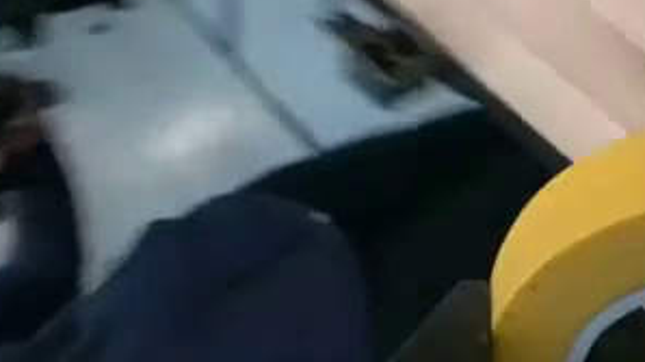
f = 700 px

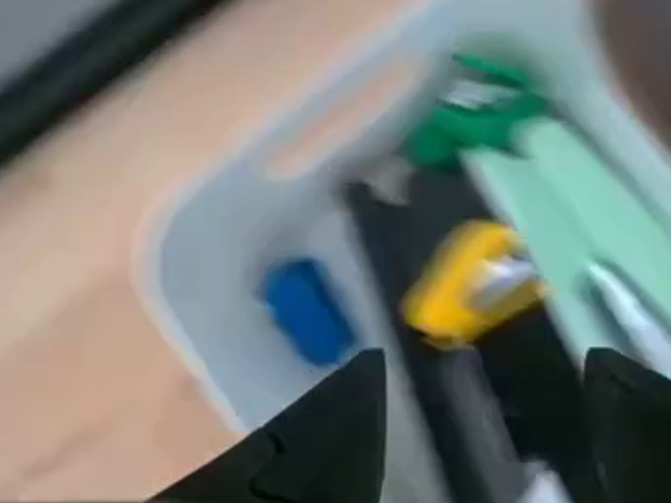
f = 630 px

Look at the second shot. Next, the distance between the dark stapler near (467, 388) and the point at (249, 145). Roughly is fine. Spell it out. Ten centimetres.
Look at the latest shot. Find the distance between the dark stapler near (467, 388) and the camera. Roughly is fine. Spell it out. Nineteen centimetres.
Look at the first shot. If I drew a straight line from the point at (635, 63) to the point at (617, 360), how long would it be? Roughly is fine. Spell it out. Thirty centimetres.
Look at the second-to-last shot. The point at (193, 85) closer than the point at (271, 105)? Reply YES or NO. NO.
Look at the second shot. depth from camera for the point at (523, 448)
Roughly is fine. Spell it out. Eighteen centimetres.
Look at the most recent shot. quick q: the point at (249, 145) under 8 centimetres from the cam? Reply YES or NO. NO.
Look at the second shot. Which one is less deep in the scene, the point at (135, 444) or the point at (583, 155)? The point at (583, 155).
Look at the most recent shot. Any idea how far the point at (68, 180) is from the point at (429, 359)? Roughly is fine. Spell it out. Eighteen centimetres.
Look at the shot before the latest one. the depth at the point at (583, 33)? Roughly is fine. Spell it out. Thirty-five centimetres.
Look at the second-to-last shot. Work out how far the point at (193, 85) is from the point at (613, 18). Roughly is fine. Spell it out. Three hundred six centimetres.
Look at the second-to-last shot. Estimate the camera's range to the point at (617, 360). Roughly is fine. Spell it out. Seven centimetres.
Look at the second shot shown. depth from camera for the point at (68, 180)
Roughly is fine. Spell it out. Twenty-eight centimetres.
